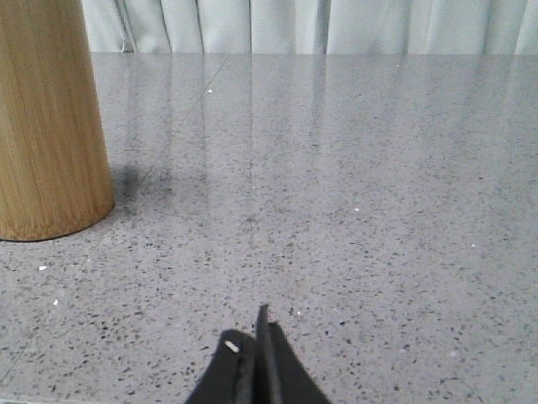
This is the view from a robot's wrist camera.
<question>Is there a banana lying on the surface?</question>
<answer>No, there isn't.</answer>
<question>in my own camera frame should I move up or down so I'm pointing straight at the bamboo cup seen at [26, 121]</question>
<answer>up</answer>
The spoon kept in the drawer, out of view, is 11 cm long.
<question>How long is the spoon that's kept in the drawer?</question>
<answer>The spoon in the drawer is 11 cm long.</answer>
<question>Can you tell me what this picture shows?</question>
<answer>A wood-coloured cylindrical object stands at the left of a speckled grey surface, with a pale panelled backdrop behind it and a dark gripper tip at the bottom edge.</answer>
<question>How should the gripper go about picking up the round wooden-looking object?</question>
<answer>Close gently around its curved sides and keep it upright while lifting.</answer>
